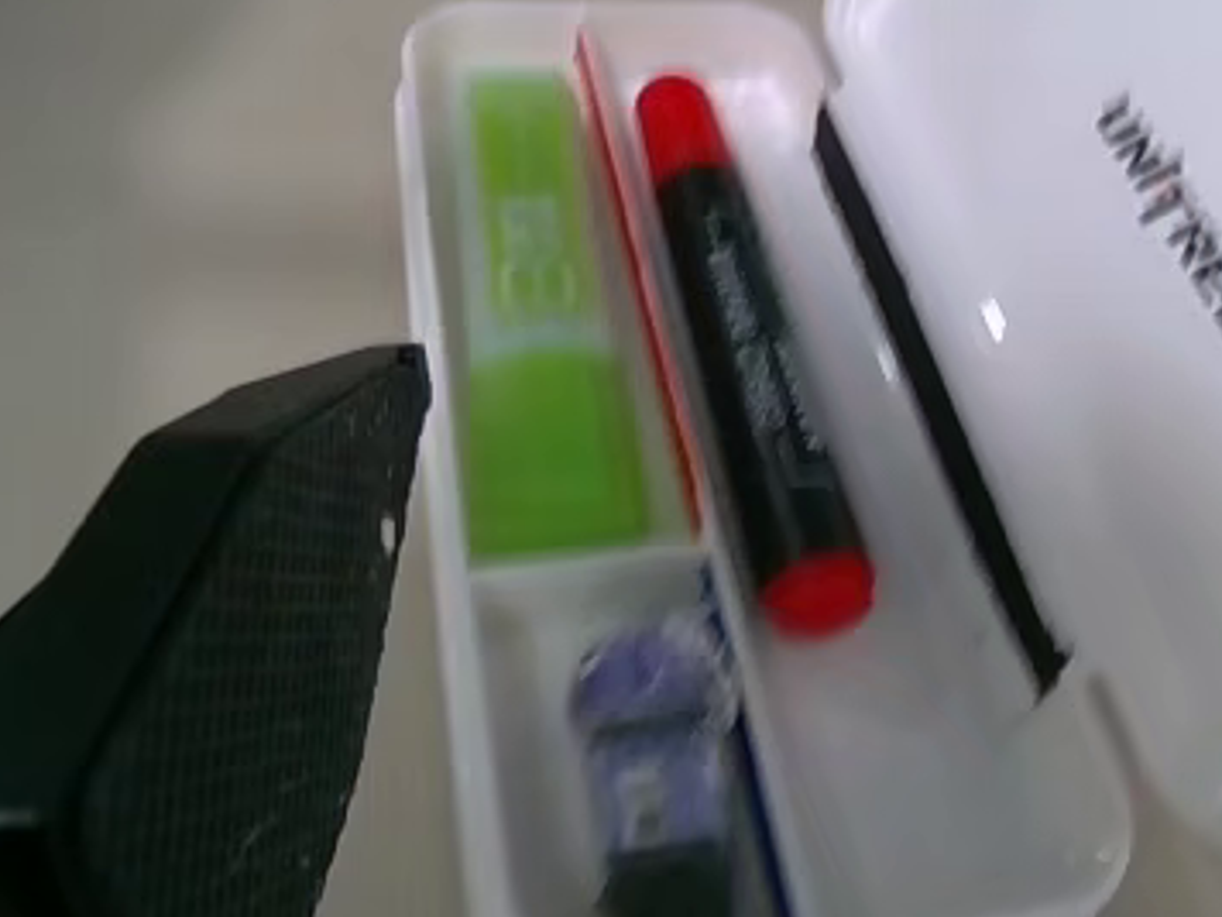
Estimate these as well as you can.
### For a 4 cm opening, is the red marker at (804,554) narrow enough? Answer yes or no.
Yes

